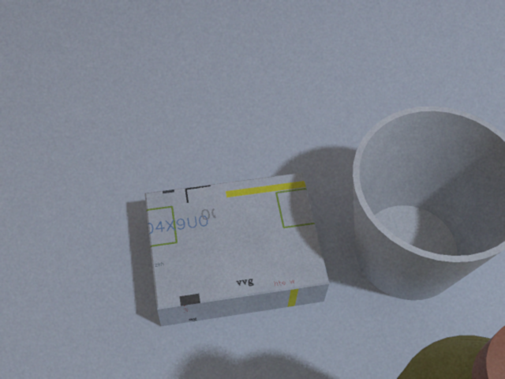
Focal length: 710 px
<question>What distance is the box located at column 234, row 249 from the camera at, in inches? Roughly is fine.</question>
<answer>14 inches</answer>
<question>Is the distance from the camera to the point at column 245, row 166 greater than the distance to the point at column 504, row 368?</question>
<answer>yes</answer>
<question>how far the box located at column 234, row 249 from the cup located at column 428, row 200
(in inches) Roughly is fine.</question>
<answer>5 inches</answer>
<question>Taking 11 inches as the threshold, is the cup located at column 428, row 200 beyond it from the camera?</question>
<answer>yes</answer>
